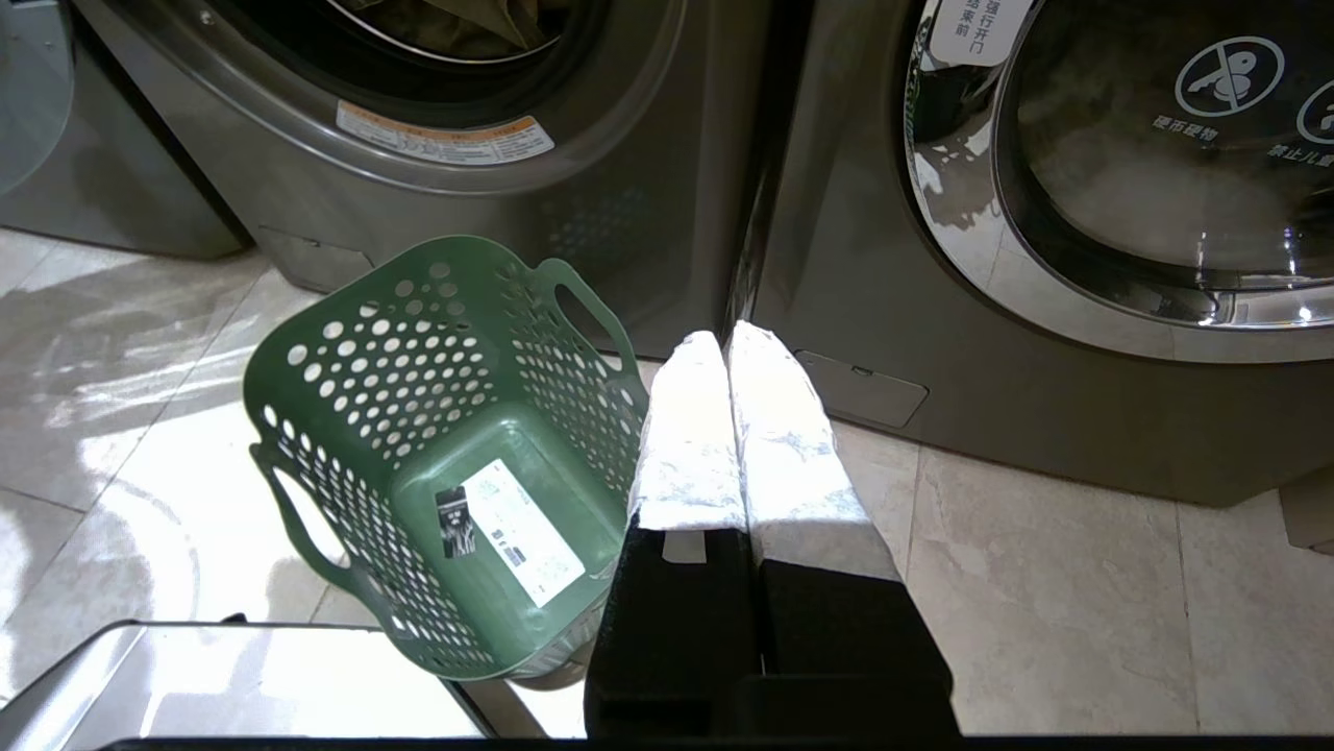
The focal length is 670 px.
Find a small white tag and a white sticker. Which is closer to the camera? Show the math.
Small white tag: at (974, 32), depth ~ 44.0 cm
White sticker: at (529, 546), depth ~ 84.1 cm
Compare the depths: 44.0 < 84.1
Answer: small white tag
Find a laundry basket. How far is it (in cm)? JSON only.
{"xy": [433, 389], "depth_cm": 82.2}
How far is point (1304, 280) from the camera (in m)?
0.571
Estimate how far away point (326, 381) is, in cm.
69.6
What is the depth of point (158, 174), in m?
0.888
